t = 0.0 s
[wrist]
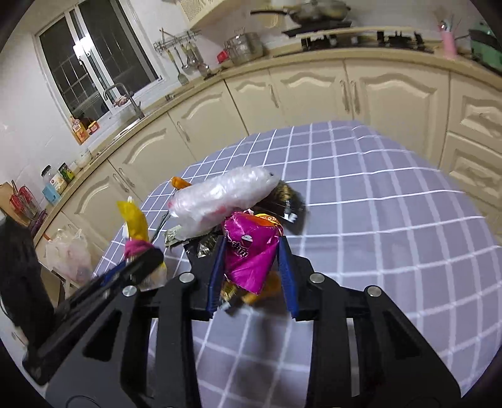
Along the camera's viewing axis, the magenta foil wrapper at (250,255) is 11.0 centimeters out.
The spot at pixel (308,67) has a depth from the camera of 66.4 centimeters.
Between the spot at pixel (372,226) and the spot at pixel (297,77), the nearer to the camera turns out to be the spot at pixel (372,226).
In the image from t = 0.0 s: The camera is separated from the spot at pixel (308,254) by 15.7 centimeters.
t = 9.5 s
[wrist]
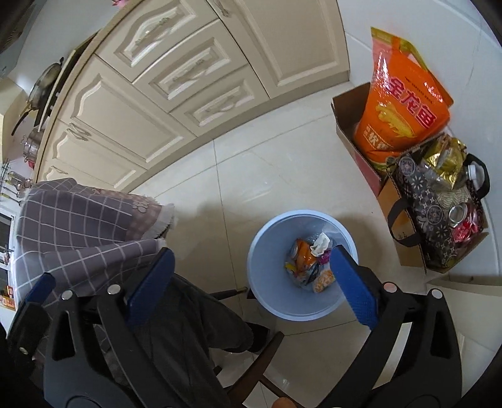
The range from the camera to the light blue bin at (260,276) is 44.7 centimeters.
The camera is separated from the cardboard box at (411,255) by 37.8 centimeters.
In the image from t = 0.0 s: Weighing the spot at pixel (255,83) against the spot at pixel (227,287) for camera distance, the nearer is the spot at pixel (227,287).
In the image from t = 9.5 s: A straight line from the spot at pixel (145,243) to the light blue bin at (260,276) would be 28.8 centimeters long.
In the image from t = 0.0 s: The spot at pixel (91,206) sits 81.5 centimeters from the camera.
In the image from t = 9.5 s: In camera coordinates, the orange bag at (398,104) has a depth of 35.3 centimeters.
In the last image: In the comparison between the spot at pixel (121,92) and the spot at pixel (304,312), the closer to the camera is the spot at pixel (304,312).
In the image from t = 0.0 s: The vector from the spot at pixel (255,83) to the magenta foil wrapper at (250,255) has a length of 106.2 centimeters.
